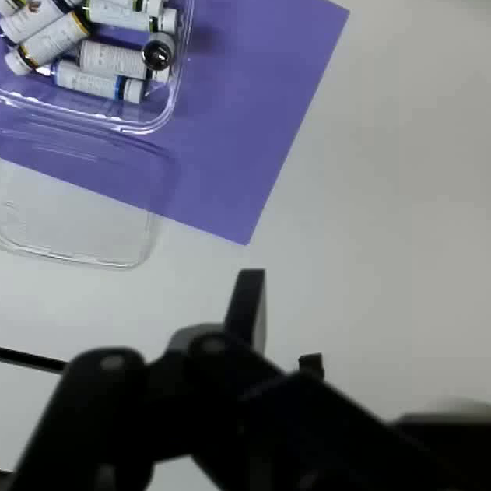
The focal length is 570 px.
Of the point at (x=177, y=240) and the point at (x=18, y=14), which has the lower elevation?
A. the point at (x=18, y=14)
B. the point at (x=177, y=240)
B. the point at (x=177, y=240)
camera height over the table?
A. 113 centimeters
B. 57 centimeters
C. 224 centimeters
B. 57 centimeters
